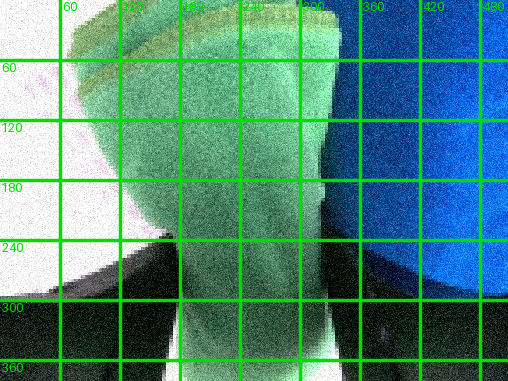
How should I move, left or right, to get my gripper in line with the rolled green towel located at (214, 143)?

left

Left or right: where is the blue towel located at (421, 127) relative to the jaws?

right

